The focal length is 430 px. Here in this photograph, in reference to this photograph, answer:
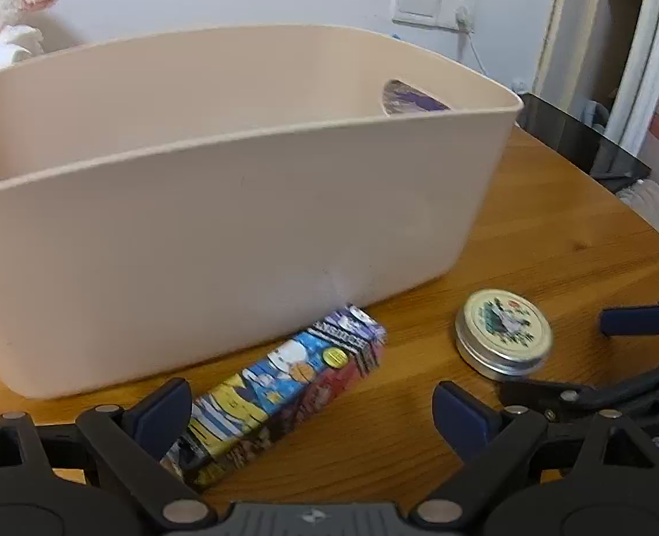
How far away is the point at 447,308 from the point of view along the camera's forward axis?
0.248m

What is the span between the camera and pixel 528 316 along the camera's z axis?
0.219 meters

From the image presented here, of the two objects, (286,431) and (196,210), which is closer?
(196,210)

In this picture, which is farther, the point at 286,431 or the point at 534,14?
the point at 534,14

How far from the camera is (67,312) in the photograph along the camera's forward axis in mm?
129

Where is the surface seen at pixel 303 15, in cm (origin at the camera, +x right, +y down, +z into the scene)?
(-3.4, -36.6, 55.4)

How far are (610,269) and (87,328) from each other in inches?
14.15

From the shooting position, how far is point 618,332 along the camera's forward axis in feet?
0.762

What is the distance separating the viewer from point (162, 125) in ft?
0.957

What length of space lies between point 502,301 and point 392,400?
0.084 metres

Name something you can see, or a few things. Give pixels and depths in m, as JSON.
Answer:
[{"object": "box", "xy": [277, 395], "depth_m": 0.165}]

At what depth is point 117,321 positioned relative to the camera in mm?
144

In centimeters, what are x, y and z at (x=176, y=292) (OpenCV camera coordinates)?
(-5.5, 0.9, 14.8)

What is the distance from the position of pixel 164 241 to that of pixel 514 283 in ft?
0.749

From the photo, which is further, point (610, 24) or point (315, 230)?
point (610, 24)

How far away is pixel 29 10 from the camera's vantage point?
328 mm

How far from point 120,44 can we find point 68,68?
4.0 cm

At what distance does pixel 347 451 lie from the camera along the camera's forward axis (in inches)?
6.85
